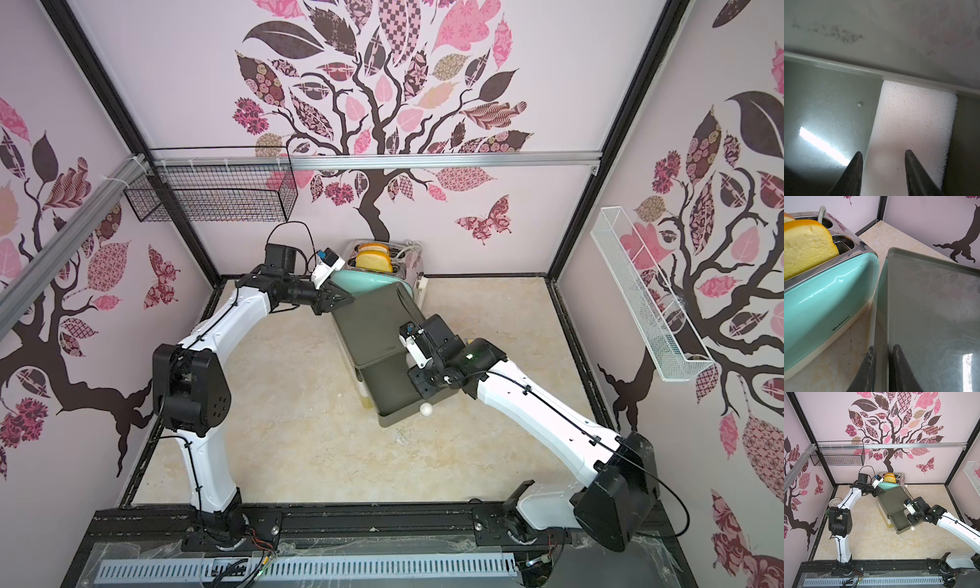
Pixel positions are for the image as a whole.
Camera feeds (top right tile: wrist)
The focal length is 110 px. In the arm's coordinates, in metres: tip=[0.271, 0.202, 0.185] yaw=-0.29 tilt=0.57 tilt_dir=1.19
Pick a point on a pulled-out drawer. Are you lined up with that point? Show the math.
Pulled-out drawer: at (819, 108)
Where the gripper would land: (883, 149)
Offset right in the picture: about -0.072 m
Offset up in the picture: about 0.039 m
Picture right, in the arm's axes = (cos(yaw), sin(yaw)) = (cos(-0.29), sin(-0.29)) = (0.958, -0.286)
Picture up, in the arm's axes = (-sin(yaw), cos(yaw)) = (0.286, 0.958)
Move = offset right * picture right + offset up * picture up = -0.072 * (0.958, -0.286) + 0.039 * (0.286, 0.958) = (-0.058, 0.058) m
Goal = tip + move = (0.271, 0.202) + (-0.058, 0.058) = (0.213, 0.260) m
Length of the move = sqrt((-0.058)^2 + 0.058^2) = 0.082 m
Lined up (within 0.02 m)? 0.082 >= 0.02, so no
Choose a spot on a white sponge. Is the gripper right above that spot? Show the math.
White sponge: at (913, 122)
Where the gripper would land: (883, 149)
Offset right in the picture: about 0.031 m
Offset up in the picture: about 0.027 m
Picture right, in the arm's axes = (cos(yaw), sin(yaw)) = (cos(-0.29), sin(-0.29)) = (0.958, -0.286)
Picture up, in the arm's axes = (-sin(yaw), cos(yaw)) = (0.286, 0.958)
Move = offset right * picture right + offset up * picture up = 0.031 * (0.958, -0.286) + 0.027 * (0.286, 0.958) = (0.037, 0.017) m
Goal = tip + move = (0.271, 0.202) + (0.037, 0.017) = (0.308, 0.219) m
Length of the move = sqrt(0.037^2 + 0.017^2) = 0.041 m
Lined up (within 0.02 m)? 0.041 >= 0.02, so no
